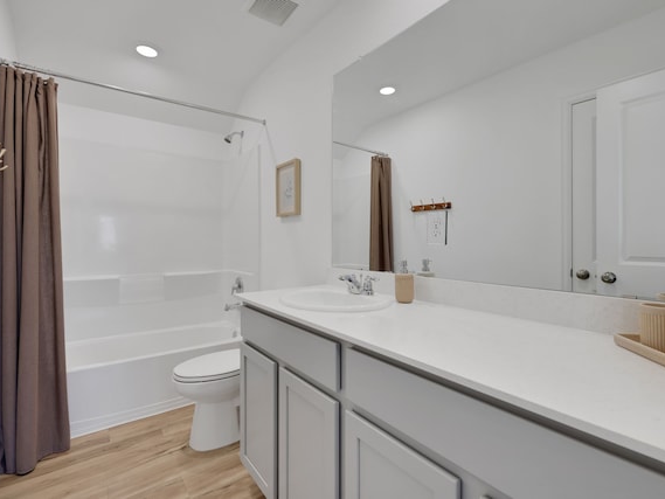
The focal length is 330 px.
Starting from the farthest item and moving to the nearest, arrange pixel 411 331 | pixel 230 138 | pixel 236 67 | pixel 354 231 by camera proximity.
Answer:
pixel 230 138, pixel 236 67, pixel 354 231, pixel 411 331

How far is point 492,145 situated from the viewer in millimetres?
1205

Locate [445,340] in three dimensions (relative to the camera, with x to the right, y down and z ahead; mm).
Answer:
(300, 241, 870)

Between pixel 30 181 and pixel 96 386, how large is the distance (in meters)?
1.28

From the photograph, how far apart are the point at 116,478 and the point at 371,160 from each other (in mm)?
2044

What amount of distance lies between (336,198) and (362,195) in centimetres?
22

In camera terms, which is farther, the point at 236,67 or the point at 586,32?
the point at 236,67

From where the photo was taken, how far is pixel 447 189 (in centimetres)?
136

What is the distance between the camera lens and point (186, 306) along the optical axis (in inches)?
125

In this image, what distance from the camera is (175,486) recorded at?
159 cm

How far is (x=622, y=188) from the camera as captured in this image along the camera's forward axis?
0.90 m

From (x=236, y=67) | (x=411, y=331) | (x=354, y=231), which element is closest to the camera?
(x=411, y=331)

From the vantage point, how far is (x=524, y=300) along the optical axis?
1115 mm

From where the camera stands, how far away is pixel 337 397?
1003 millimetres

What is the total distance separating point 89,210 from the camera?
2749 millimetres

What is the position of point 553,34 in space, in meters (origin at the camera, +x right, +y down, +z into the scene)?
(0.69, -0.68, 1.03)

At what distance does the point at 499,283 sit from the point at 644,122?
600 millimetres

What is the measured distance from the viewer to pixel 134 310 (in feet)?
9.56

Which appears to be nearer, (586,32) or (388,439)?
(388,439)

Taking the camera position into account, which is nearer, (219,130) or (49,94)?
(49,94)

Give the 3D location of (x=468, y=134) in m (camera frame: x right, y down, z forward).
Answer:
(0.53, -0.45, 1.28)

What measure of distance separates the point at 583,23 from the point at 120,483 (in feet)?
8.56

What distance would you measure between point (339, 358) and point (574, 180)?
89 cm
